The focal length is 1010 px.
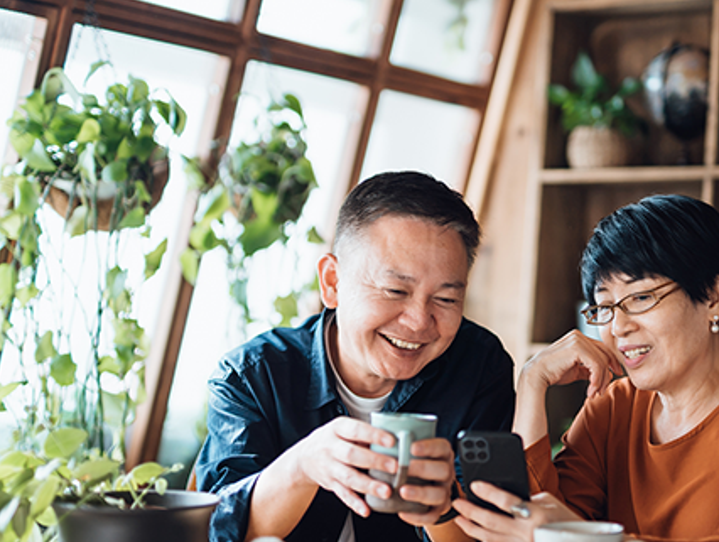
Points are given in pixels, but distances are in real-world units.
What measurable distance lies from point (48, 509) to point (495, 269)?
10.2 ft

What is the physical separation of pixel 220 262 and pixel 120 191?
6.20ft

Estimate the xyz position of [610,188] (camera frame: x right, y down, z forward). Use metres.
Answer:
(0.96, -0.32, 3.80)

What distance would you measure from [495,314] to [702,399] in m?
2.44

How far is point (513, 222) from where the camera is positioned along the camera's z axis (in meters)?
4.06

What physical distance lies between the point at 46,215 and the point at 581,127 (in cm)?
188

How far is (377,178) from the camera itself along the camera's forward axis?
172 cm

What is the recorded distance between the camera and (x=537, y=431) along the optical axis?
1627 mm

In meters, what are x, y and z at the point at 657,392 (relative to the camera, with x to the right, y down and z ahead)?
(0.52, 0.21, 1.73)

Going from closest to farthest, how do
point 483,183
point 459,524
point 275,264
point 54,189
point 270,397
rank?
point 459,524 → point 270,397 → point 54,189 → point 275,264 → point 483,183

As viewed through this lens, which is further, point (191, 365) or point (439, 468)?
point (191, 365)

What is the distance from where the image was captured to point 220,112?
10.9 feet

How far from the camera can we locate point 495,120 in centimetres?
410

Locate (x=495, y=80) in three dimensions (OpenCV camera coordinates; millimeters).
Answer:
(559, -783, 4129)

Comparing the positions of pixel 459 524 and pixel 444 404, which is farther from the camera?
pixel 444 404

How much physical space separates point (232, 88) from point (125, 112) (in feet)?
6.05

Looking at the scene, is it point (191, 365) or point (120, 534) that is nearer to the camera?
point (120, 534)

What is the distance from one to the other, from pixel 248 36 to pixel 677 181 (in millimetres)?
1627

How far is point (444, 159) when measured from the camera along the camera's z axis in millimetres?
4144

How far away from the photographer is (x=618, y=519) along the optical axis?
165 centimetres

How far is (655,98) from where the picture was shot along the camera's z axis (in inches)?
140

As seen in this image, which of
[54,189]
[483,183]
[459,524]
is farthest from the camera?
[483,183]

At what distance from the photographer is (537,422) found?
1.63 meters
